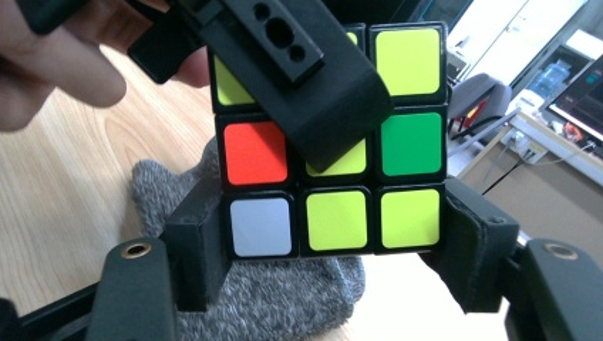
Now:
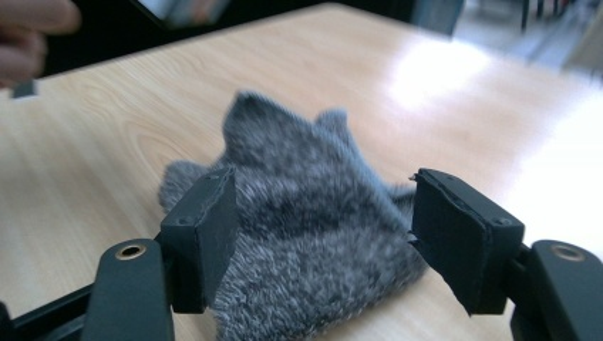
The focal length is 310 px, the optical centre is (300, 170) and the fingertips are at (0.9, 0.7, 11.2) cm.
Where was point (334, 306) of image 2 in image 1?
[276, 333]
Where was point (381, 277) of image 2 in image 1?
[316, 317]
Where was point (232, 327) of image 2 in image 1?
[189, 334]
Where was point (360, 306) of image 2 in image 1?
[294, 338]
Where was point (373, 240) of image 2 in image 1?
[314, 284]
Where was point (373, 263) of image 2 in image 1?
[311, 303]
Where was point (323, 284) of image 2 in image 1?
[269, 313]
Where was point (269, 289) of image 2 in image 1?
[222, 306]
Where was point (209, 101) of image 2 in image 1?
[186, 112]
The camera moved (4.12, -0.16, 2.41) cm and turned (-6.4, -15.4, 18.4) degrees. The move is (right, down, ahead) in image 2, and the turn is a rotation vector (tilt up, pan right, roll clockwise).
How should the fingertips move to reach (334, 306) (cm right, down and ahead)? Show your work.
Same point in image 1: (276, 333)
Lens distortion: small
Corrected for the turn = (276, 333) rotated by (6.4, 15.4, -18.4) degrees = (405, 282)
Parallax in x = 405 - 334 = 71 px
Pixels from centre = 405 - 300 = 105 px
Depth = (focal length × move right - pixels from centre × move ahead) / parallax = (310 × 4.12 - 105 × 2.41) / 71 = (1277.2 - 253.05) / 71 = 1024.15 / 71 = 14.4 cm
Right of the camera = (x - centre x) × depth / focal length = (334 - 300) × 14.4 / 310 = 1.6 cm
Down from the camera = (y - centre y) × depth / focal length = (306 - 170) × 14.4 / 310 = 6.3 cm
Offset = (right, down, depth) - fingertips = (1.6, 6.3, 14.4) - (0.9, 0.7, 11.2) = (0.7, 5.6, 3.2) cm
If I closed now, would that point be between the fingertips? no
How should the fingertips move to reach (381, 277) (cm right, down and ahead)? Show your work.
Same point in image 1: (316, 317)
Lens distortion: small
Corrected for the turn = (316, 317) rotated by (6.4, 15.4, -18.4) degrees = (441, 259)
Parallax in x = 441 - 381 = 60 px
Pixels from centre = 441 - 300 = 141 px
Depth = (focal length × move right - pixels from centre × move ahead) / parallax = (310 × 4.12 - 141 × 2.41) / 60 = (1277.2 - 339.81) / 60 = 937.39 / 60 = 15.6 cm
Right of the camera = (x - centre x) × depth / focal length = (381 - 300) × 15.6 / 310 = 4.1 cm
Down from the camera = (y - centre y) × depth / focal length = (277 - 170) × 15.6 / 310 = 5.4 cm
Offset = (right, down, depth) - fingertips = (4.1, 5.4, 15.6) - (0.9, 0.7, 11.2) = (3.2, 4.7, 4.4) cm
If I closed now, would that point be between the fingertips? no
